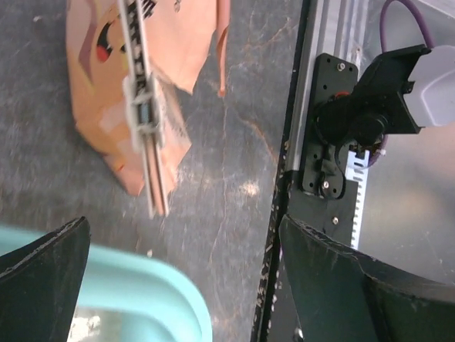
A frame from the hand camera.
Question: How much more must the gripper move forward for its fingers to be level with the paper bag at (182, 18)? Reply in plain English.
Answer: In the pointing direction, the distance still to close between the jaws and the paper bag at (182, 18) is 192 mm.

